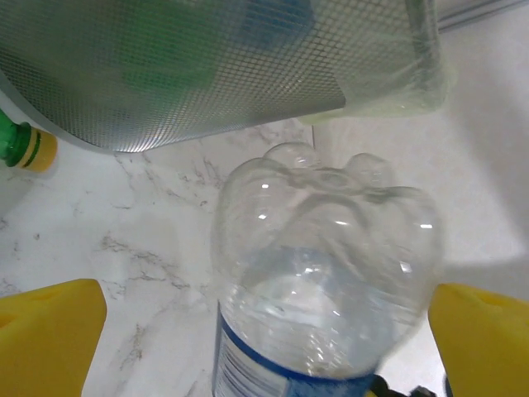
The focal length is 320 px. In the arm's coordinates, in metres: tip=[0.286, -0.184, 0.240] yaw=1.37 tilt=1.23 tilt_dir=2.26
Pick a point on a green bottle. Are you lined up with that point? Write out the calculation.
Green bottle: at (28, 148)
Spot straight below the gripper: left of the picture
Gap right in the picture ≈ 0.001 m
Gap up in the picture ≈ 0.093 m
Picture right, in the arm's axes = (cos(yaw), sin(yaw)) = (cos(1.37), sin(1.37)) = (0.199, 0.980)
Picture up, in the arm's axes = (-sin(yaw), cos(yaw)) = (-0.980, 0.199)
Move = gap right × picture right + gap up × picture up = 0.001 × (0.199, 0.980) + 0.093 × (-0.980, 0.199) = (-0.091, 0.019) m
New position = tip + move = (0.286, -0.184) + (-0.091, 0.019) = (0.195, -0.165) m
Length of the move = √((-0.091)² + 0.019²) = 0.093 m
Lined up (within 0.02 m)? 0.093 ≥ 0.02, so no
